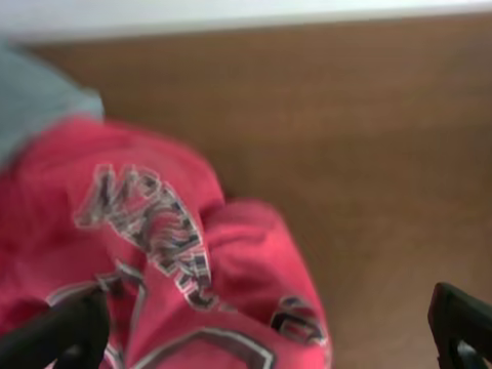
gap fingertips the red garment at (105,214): 16 cm
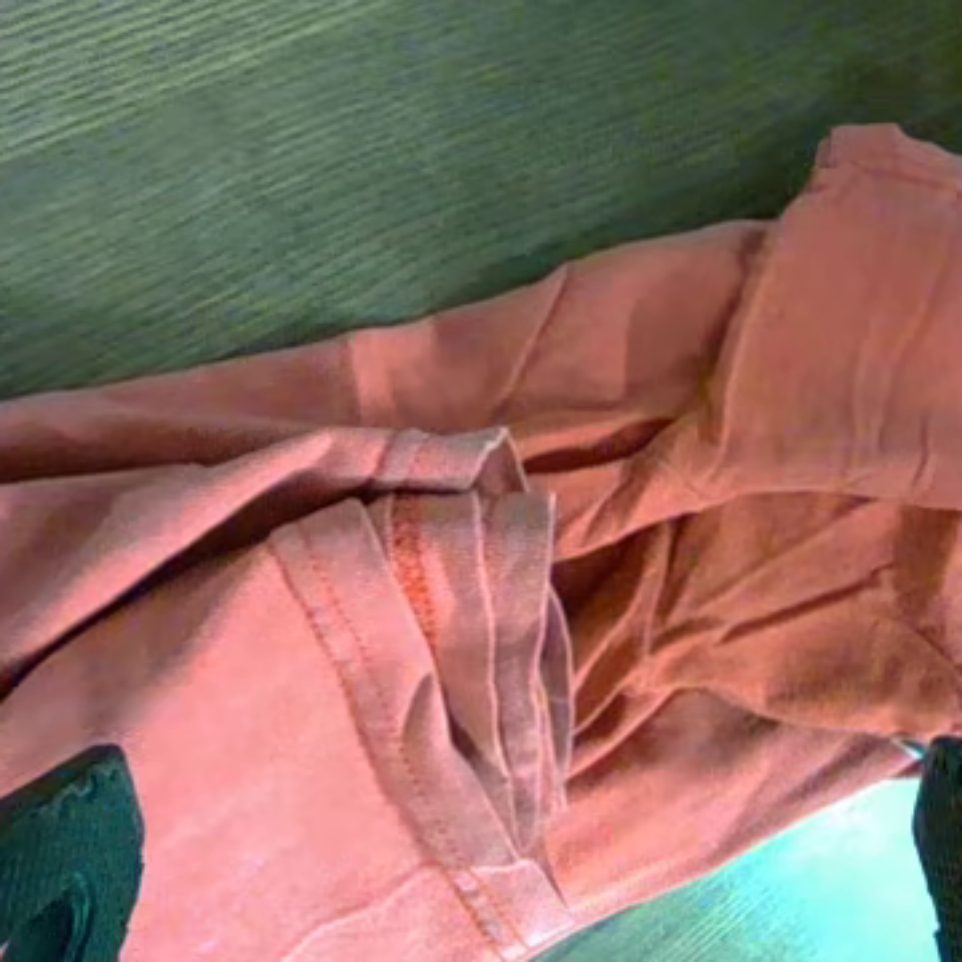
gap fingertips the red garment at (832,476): 17 cm
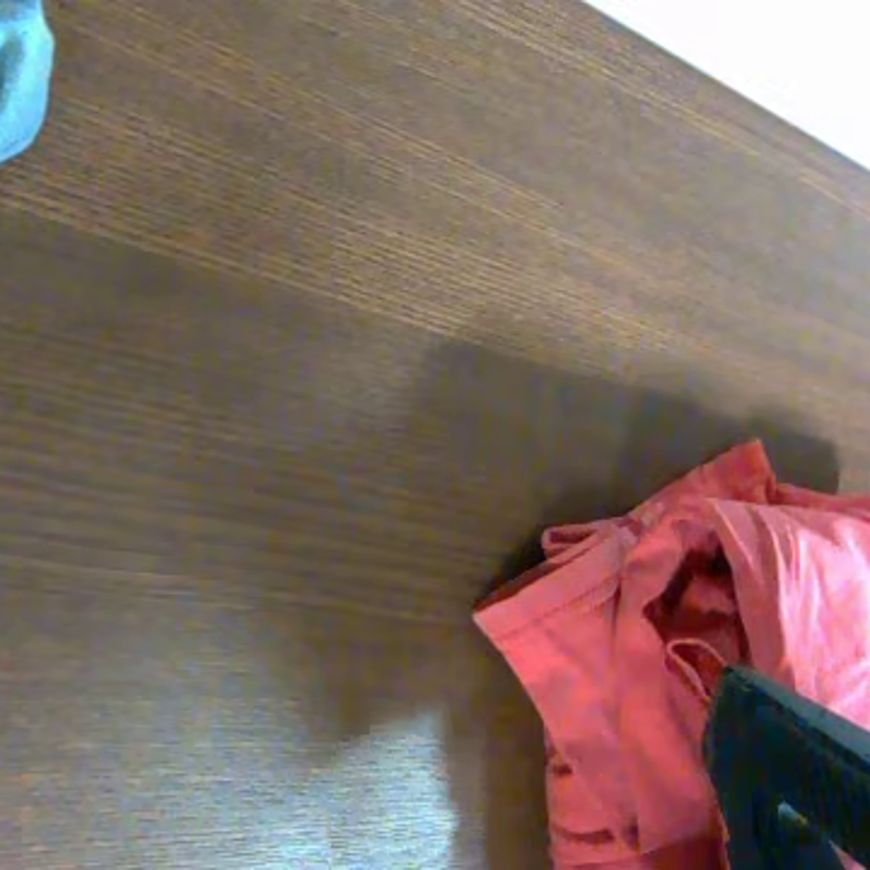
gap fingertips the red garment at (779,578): 21 cm
